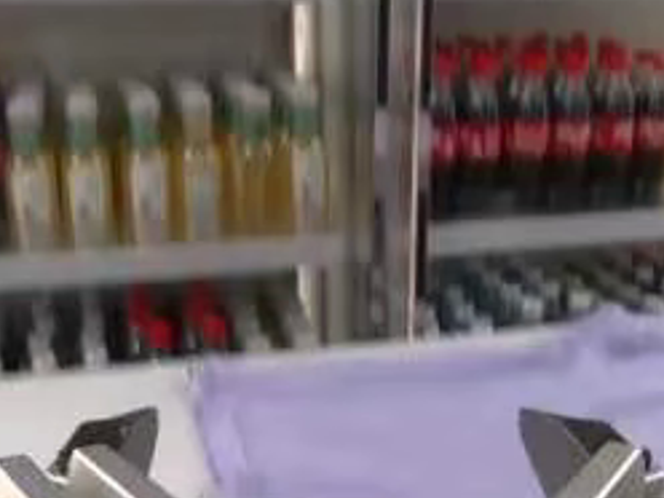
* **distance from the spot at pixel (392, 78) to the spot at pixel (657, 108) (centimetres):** 49
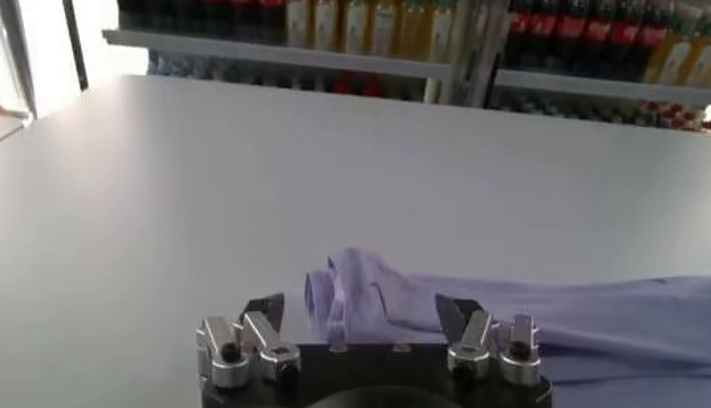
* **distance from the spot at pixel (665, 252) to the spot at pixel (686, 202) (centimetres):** 13
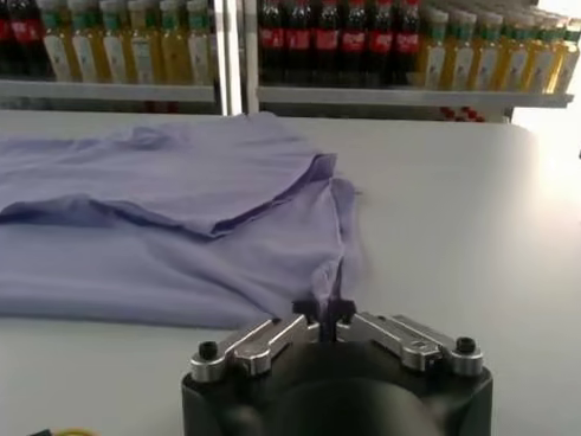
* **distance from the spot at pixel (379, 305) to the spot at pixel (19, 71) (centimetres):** 123
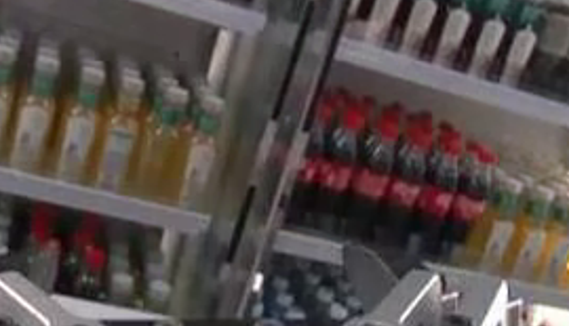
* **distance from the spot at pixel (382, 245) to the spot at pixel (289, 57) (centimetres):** 46
